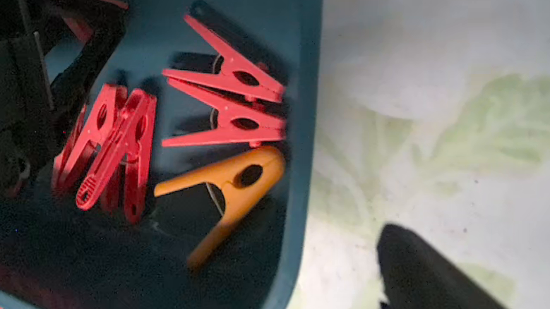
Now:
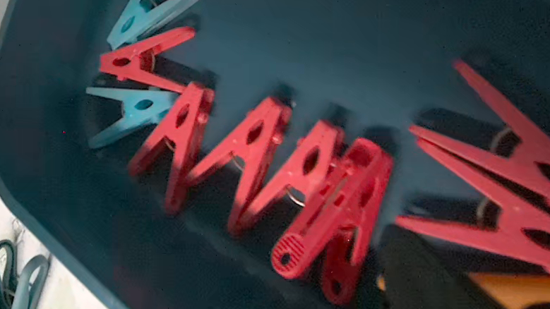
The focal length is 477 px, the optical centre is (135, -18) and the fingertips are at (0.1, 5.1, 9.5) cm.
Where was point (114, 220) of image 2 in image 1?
out of view
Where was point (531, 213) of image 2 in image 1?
[235, 108]
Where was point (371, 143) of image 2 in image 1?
[140, 91]
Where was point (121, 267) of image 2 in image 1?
out of view
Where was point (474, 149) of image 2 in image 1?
[201, 75]
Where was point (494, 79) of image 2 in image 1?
[208, 21]
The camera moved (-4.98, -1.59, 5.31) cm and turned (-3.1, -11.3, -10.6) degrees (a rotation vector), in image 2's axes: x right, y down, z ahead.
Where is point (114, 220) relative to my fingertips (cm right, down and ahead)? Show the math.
Match in image 1: out of view, so can't triangulate
Depth ≈ 21.8 cm
Right of the camera ≈ -1.0 cm
Down from the camera ≈ 10.2 cm
Offset = (right, down, depth) - fingertips = (-1.0, 10.2, 21.8) - (0.1, 5.1, 9.5) = (-1.1, 5.1, 12.3) cm
Would closing now pinch that exact spot? no
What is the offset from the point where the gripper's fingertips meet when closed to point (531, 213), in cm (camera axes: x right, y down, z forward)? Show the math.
Match in image 1: (235, 108)
Lens distortion: small
Without the rotation = (235, 108) rotated by (3.1, 11.3, 10.6) degrees = (312, 113)
Disparity in x = 312 - 531 = -219 px
Pixels from centre = 312 - 135 = 177 px
Depth = (focal length · move right - pixels from centre · move ahead) / disparity = (477 · (-4.98) - 177 · 5.31) / (-219) = (-2375.46 - 939.87) / (-219) = -3315.33 / (-219) = 15.1 cm
Right of the camera ≈ 12.6 cm
Down from the camera ≈ 6.9 cm
Offset = (right, down, depth) - fingertips = (12.6, 6.9, 15.1) - (0.1, 5.1, 9.5) = (12.5, 1.8, 5.6) cm
Would closing now pinch that exact spot? no
